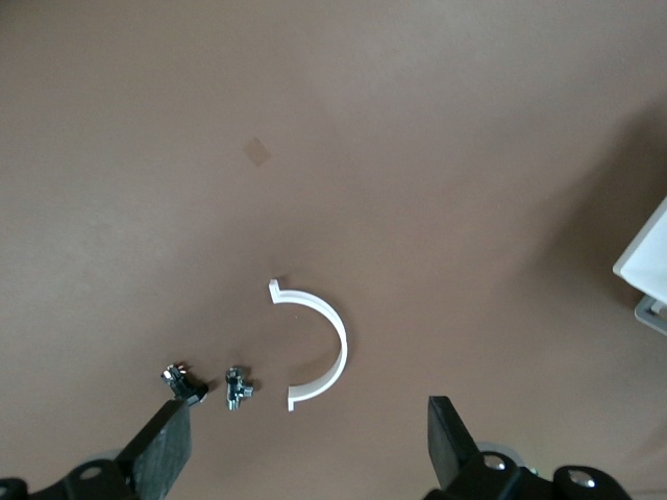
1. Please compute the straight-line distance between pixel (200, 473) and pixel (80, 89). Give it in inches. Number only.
22.2
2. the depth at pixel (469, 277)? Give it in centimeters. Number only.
54.4
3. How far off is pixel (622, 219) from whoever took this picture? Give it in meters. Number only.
0.526
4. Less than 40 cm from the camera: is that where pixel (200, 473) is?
nope
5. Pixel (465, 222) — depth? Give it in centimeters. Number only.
52.2
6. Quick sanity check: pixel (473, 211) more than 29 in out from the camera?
nope
